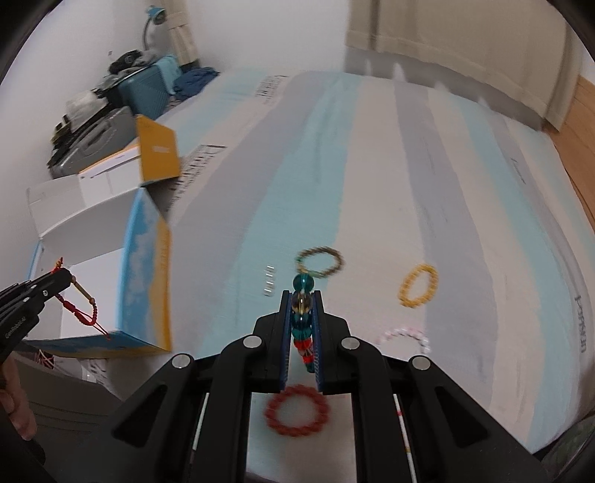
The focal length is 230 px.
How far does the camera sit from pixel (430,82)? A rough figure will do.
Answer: ~797 millimetres
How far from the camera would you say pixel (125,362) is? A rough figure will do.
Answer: ~241 millimetres
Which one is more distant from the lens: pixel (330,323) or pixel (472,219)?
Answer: pixel (472,219)
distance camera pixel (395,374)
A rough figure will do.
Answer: ~64 millimetres
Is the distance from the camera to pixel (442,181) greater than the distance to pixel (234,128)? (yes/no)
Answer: no
